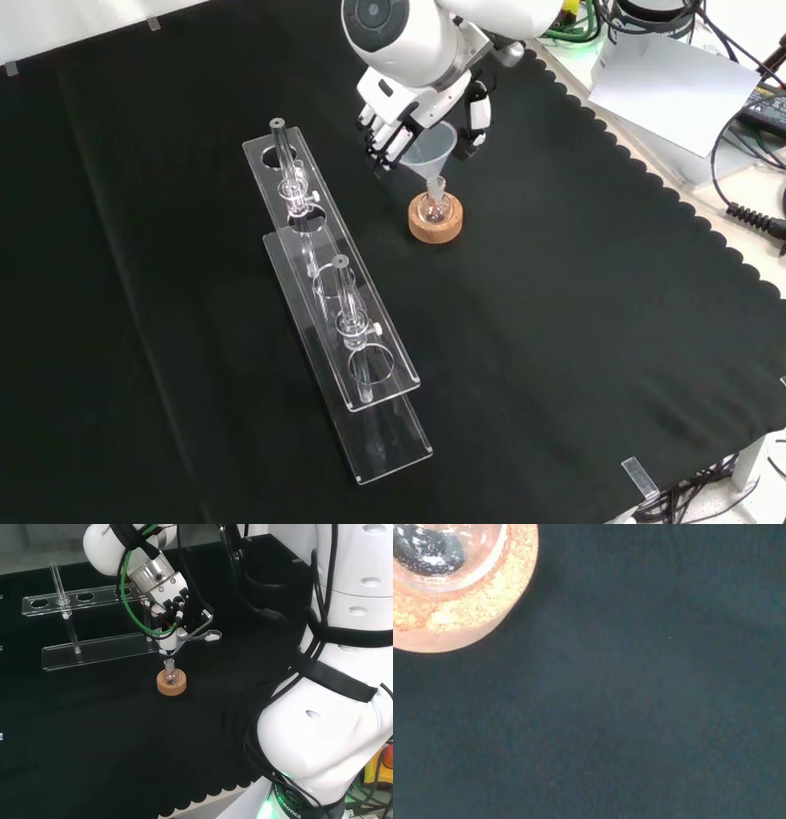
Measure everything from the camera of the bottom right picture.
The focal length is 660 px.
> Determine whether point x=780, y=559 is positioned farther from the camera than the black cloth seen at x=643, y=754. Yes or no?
yes
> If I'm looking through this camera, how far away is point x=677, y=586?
11.7in
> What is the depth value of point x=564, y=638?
10.7in
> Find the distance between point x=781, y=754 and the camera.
11.7in
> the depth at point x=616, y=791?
10.5in
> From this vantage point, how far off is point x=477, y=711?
10.0in
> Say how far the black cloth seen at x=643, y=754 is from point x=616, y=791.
0.8in
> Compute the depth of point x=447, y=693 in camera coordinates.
9.9in
